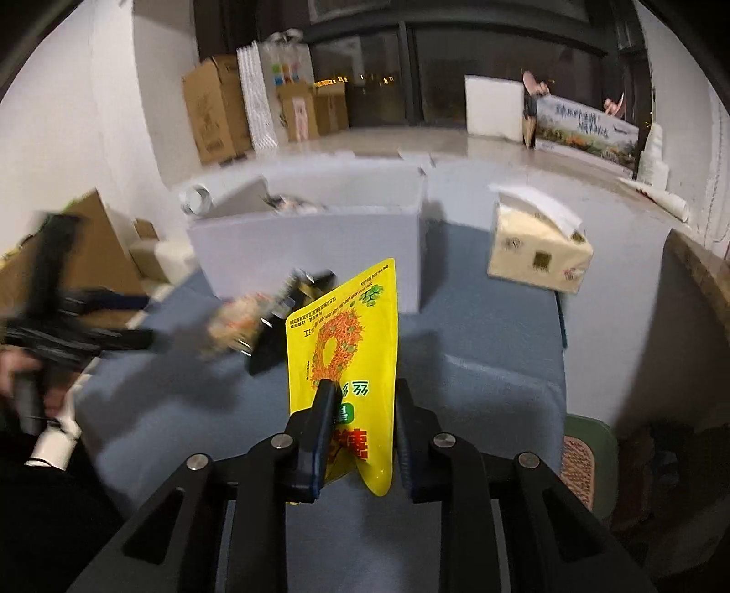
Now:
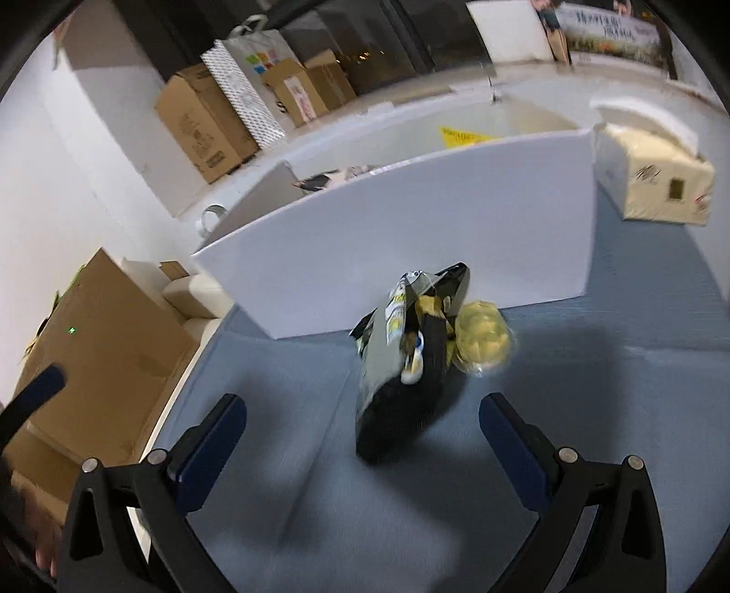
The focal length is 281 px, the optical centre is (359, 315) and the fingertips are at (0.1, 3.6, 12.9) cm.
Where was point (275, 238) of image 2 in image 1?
[236, 234]
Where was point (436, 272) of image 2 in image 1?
[314, 275]
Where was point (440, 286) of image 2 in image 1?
[313, 281]
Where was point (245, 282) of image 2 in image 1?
[208, 257]
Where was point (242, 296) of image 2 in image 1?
[206, 263]
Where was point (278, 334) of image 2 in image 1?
[220, 295]
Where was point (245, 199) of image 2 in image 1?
[227, 199]
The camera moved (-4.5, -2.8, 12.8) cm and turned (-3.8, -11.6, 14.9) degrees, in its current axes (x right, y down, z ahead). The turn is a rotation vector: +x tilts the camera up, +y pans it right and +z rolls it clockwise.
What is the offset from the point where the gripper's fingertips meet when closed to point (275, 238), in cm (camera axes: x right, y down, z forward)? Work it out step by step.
Same point in image 1: (236, 234)
Lens distortion: too large to triangulate
Depth by eye ~ 16.9 cm
Right of the camera ~ -5.4 cm
Down from the camera ~ -4.9 cm
From the fingertips = (right, down, depth) - fingertips = (-5.4, -4.9, 16.9) - (0.1, 3.6, 12.9) = (-5.5, -8.5, 4.0) cm
Would the fingertips close on that exact spot? no
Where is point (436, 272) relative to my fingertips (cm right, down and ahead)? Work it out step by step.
Same point in image 1: (314, 275)
Lens distortion: small
Corrected for the turn = (314, 275) rotated by (3.8, 11.6, -14.9) degrees = (359, 262)
Shift in x = 359 - 436 = -77 px
Pixels from centre = 359 - 359 = 0 px
Depth = (focal length * move right - pixels from centre * move ahead) / shift = (281 * (-4.5) - 0 * 12.8) / (-77) = (-1264.5 - 0) / (-77) = -1264.5 / (-77) = 16.4 cm
Right of the camera = (x - centre x) * depth / focal length = (436 - 359) * 16.4 / 281 = 4.5 cm
Down from the camera = (y - centre y) * depth / focal length = (272 - 315) * 16.4 / 281 = -2.5 cm
From the fingertips = (right, down, depth) - fingertips = (4.5, -2.5, 16.4) - (0.1, 3.6, 12.9) = (4.4, -6.1, 3.5) cm
Would the fingertips close on that exact spot? no
